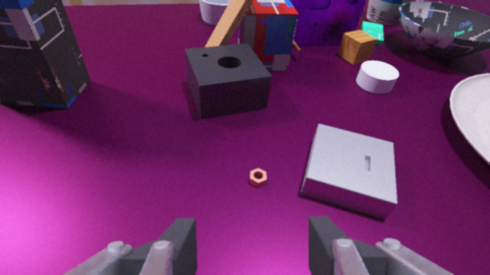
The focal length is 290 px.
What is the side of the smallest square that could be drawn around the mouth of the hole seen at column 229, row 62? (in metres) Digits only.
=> 0.025
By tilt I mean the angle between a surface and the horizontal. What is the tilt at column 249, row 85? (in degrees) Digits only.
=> 90
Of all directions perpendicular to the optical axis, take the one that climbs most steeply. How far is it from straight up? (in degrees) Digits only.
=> 44
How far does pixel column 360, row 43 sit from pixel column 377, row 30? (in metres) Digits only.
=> 0.121
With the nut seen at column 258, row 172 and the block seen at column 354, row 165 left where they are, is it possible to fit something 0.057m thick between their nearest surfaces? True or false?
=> False
